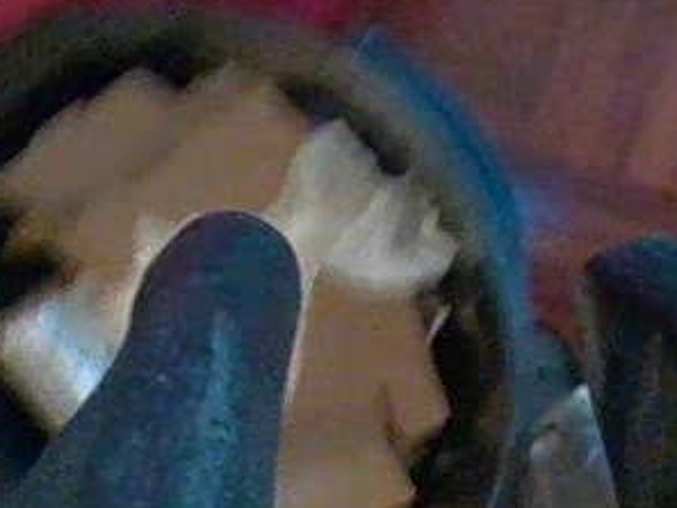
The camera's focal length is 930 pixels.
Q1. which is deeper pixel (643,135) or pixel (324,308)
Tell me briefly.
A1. Pixel (643,135) sits farther back.

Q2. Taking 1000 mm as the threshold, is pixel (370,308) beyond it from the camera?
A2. no

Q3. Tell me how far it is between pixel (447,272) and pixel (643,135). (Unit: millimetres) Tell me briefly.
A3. 251 mm

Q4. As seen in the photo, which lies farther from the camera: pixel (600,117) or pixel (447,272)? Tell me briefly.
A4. Pixel (600,117), I'd say.

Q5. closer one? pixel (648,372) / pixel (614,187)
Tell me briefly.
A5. Should be pixel (648,372).

